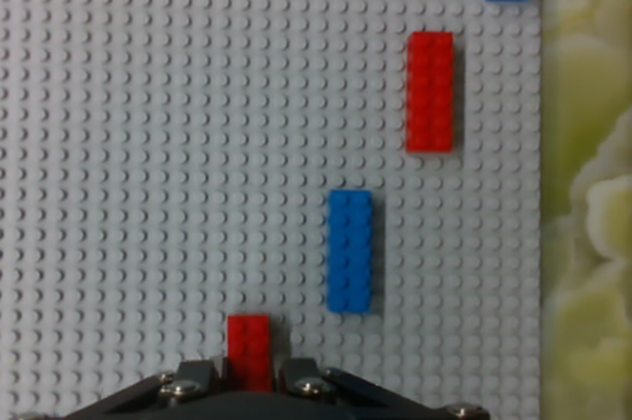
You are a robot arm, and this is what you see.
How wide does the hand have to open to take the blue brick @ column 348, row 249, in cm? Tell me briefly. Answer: 1.7 centimetres
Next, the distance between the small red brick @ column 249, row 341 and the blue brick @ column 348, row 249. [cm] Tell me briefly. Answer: Roughly 5.2 centimetres.
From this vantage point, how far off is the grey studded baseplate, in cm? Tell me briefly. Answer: Looks like 26.5 centimetres.
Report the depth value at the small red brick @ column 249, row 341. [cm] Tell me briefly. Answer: Its depth is about 25.6 centimetres.
